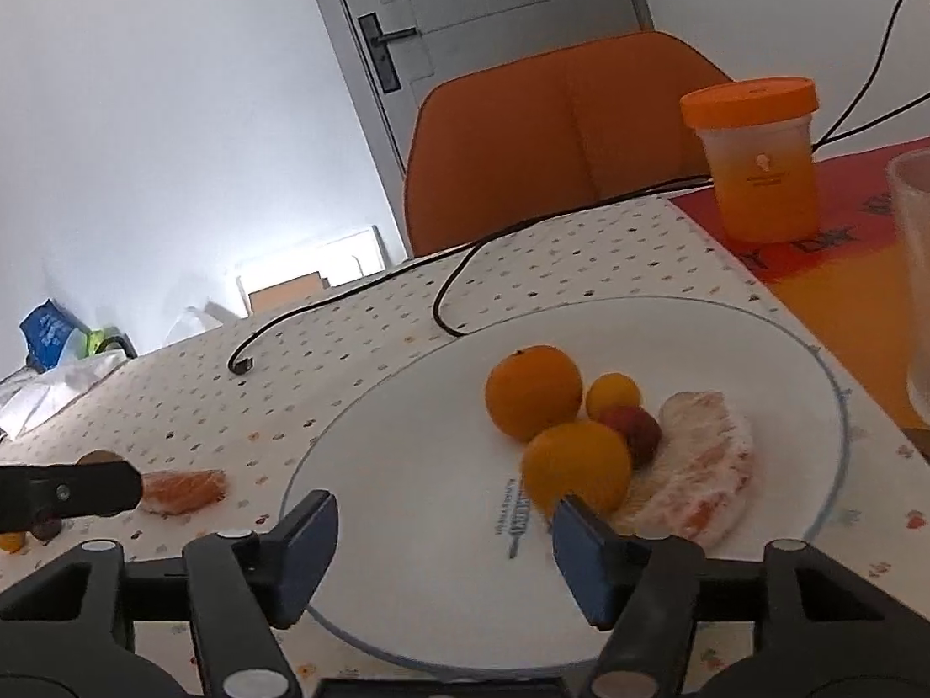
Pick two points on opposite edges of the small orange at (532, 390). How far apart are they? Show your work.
Actual size: about 4.3 cm
Endpoints: (488, 411), (577, 370)
Size in pixels = sqrt((577 - 488)^2 + (411 - 370)^2) = 98 px
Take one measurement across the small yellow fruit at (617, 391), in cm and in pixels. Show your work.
Actual size: about 2.3 cm
Endpoints: (586, 402), (636, 385)
Size in pixels = sqrt((636 - 586)^2 + (402 - 385)^2) = 53 px
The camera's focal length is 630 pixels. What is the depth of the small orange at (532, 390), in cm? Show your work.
Depth = focal length * actual size / size in pixels = 630 * 4.3 / 98 = 27.6 cm
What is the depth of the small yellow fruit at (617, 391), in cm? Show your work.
Depth = focal length * actual size / size in pixels = 630 * 2.3 / 53 = 27.3 cm
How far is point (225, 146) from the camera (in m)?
1.726
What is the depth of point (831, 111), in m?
0.912
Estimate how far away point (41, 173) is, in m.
1.715
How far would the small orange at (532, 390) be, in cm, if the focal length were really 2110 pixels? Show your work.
Depth = focal length * actual size / size in pixels = 2110 * 4.3 / 98 = 92.6 cm
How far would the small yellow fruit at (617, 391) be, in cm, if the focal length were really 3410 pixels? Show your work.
Depth = focal length * actual size / size in pixels = 3410 * 2.3 / 53 = 148.0 cm
